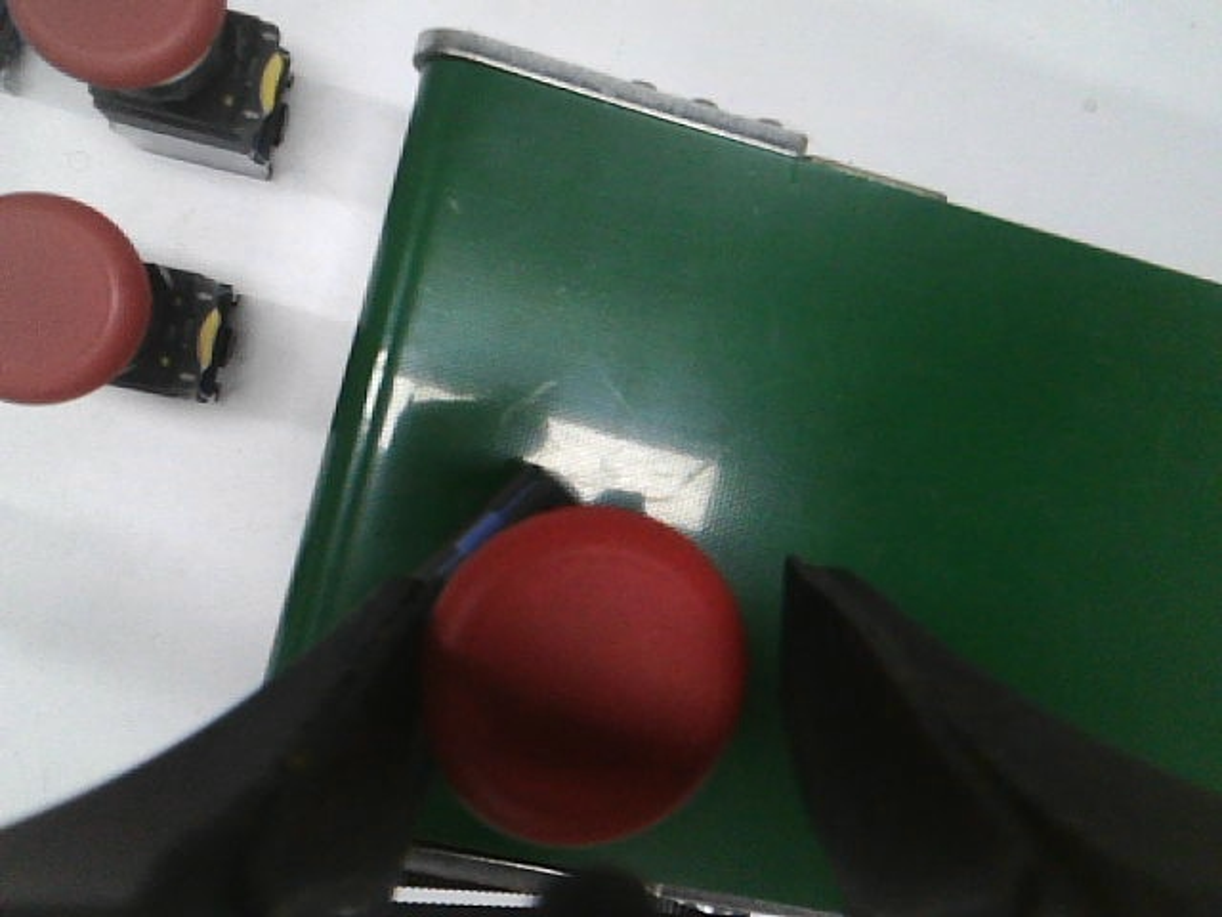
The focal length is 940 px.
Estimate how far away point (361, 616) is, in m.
0.097
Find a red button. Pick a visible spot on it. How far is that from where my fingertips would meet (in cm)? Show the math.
Where the fingertips would meet: pixel (609, 687), depth: about 11.6 cm
Red button: pixel (73, 281), depth: about 17.2 cm
Ahead = object depth - fingertip depth = 17.2 - 11.6 = 5.6 cm
Right of the fingertips: about -9.7 cm
Down from the fingertips: about -5.8 cm
Total distance = sqrt(ahead^2 + right^2 + down^2) = sqrt(5.6^2 + (-9.7)^2 + (-5.8)^2) = 12.6 cm
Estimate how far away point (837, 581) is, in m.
0.108
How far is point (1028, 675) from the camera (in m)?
0.203
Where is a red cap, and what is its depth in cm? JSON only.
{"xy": [111, 42], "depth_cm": 17.3}
